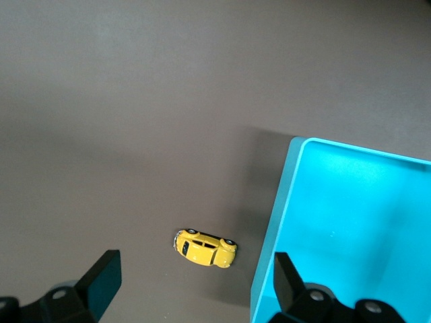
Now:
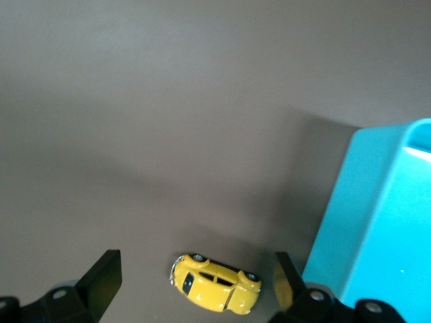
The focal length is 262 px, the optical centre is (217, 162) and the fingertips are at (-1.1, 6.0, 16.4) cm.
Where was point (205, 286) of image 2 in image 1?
[197, 249]
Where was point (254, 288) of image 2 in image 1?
[231, 249]
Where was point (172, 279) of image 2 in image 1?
[175, 247]
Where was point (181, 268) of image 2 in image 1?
[180, 239]
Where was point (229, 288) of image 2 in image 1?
[213, 249]
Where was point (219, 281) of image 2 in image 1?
[206, 245]
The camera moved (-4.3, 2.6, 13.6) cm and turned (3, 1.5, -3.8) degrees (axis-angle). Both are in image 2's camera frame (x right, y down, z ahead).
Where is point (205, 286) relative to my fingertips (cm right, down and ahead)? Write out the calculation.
Match in image 1: (197, 249)
Lens distortion: small
Without the rotation = (197, 249) rotated by (-3, -1.5, 3.8) degrees = (183, 263)
Shift in y = 263 - 286 = -23 px
Pixels from centre = 263 - 162 = 101 px
Depth = (focal length * move down - pixels from centre * move ahead) / shift = (262 * 2.6 - 101 * 13.6) / (-23) = (681.2 - 1373.6) / (-23) = -692.4 / (-23) = 30.1 cm
Right of the camera = (x - centre x) * depth / focal length = (205 - 217) * 30.1 / 262 = -1.4 cm
Down from the camera = (y - centre y) * depth / focal length = (286 - 162) * 30.1 / 262 = 14.2 cm
From the fingertips = (right, down, depth) - fingertips = (-1.4, 14.2, 30.1) - (-1.1, 6.0, 16.4) = (-0.3, 8.2, 13.7) cm
Would closing now pinch that exact spot? no
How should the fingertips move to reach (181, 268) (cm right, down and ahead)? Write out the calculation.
Match in image 1: (180, 239)
Lens distortion: small, but the shift is too small to rely on once the turn is undone
Depth: about 30.6 cm
Right of the camera = (x - centre x) * depth / focal length = (181 - 217) * 30.6 / 262 = -4.2 cm
Down from the camera = (y - centre y) * depth / focal length = (268 - 162) * 30.6 / 262 = 12.4 cm
From the fingertips = (right, down, depth) - fingertips = (-4.2, 12.4, 30.6) - (-1.1, 6.0, 16.4) = (-3.1, 6.4, 14.2) cm
Would closing now pinch that exact spot? no
